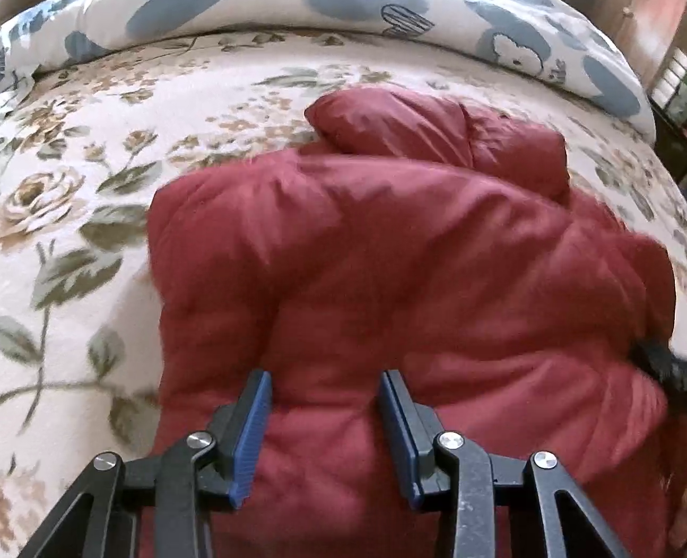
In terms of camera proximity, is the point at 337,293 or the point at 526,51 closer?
the point at 337,293

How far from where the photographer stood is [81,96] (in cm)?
31.7

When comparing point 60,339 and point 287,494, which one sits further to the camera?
point 60,339

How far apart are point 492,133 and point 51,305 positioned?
384 mm

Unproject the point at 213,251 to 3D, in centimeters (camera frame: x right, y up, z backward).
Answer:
(-5.0, 1.1, -11.8)

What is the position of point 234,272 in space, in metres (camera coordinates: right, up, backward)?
(-0.041, 0.003, -0.118)

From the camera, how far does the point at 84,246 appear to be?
196 mm

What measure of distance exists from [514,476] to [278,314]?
100mm

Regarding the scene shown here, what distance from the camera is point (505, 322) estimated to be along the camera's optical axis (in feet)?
0.398

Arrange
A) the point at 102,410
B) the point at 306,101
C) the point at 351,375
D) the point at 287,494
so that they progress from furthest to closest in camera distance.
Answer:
1. the point at 306,101
2. the point at 102,410
3. the point at 351,375
4. the point at 287,494

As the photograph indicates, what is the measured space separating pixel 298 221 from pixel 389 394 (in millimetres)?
71

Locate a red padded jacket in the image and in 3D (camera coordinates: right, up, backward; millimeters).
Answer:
(393,275), at (19, 1, -124)

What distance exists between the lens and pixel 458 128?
0.247 m

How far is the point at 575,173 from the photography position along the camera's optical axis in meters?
0.356

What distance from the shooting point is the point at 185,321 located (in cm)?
11.9

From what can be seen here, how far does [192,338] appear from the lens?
0.116 meters

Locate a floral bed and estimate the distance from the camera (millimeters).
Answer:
[48,222], 201 millimeters

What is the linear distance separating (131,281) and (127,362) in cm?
5.8

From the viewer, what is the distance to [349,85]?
36.3 centimetres
